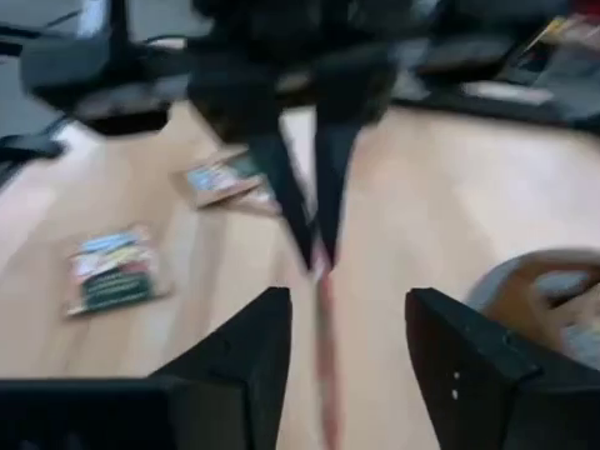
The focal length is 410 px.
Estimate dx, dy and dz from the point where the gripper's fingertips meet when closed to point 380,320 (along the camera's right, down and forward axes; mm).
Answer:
(43, 47, 170)

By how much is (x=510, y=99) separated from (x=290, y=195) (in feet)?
2.171

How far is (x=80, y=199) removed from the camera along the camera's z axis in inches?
13.16

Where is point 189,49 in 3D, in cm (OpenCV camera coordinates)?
(-3.8, -6.1, 14.1)

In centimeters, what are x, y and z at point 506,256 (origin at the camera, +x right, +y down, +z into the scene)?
(18.5, 2.8, 35.5)

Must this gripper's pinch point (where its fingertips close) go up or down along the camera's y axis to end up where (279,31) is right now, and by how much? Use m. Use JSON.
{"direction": "up", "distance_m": 0.086}

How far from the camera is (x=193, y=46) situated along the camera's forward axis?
141 mm

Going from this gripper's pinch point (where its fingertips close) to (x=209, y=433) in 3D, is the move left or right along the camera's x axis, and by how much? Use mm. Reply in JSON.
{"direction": "left", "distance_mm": 23}

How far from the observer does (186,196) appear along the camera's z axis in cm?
35.7

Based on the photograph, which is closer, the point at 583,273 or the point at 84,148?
the point at 583,273

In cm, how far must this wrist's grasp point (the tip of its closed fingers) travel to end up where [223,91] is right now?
7.7

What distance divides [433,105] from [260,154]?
1.756 feet

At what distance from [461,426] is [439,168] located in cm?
43.3

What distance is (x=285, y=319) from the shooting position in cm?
8.9

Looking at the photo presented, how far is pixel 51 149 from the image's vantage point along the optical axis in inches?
14.68

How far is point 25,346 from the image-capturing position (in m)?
0.228

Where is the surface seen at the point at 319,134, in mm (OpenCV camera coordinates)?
(7, -32, 141)

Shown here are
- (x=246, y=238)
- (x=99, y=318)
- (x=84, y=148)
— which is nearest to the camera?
(x=99, y=318)

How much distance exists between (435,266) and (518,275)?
0.260ft

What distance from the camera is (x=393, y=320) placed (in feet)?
0.920

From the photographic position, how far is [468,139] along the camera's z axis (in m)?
0.552

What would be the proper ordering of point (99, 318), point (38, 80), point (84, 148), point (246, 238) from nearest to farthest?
point (38, 80)
point (99, 318)
point (246, 238)
point (84, 148)

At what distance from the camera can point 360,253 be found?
1.091ft

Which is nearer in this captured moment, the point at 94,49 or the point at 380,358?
the point at 94,49

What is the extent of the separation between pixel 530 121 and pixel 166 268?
60.6 cm

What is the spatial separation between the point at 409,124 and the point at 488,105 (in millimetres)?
164

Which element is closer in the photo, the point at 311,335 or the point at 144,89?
the point at 144,89
